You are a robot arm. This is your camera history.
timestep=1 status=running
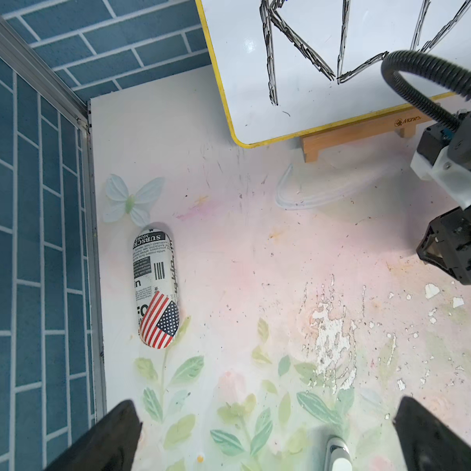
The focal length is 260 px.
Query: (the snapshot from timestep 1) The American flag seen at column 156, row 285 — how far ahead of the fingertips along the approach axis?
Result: Approx. 24.9 centimetres.
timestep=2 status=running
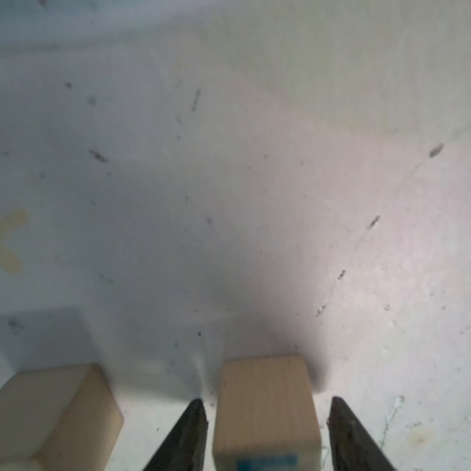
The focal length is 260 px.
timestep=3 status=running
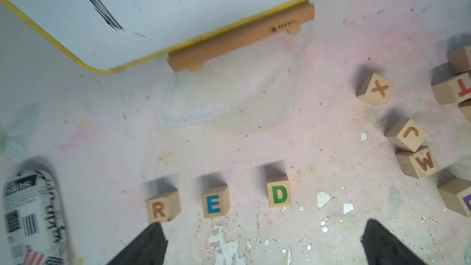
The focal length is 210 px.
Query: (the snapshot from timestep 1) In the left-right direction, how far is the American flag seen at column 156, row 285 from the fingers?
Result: For the American flag seen at column 156, row 285: 15.4 centimetres to the left.
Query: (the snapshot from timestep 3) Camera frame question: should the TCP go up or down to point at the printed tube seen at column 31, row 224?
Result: In the picture, down.
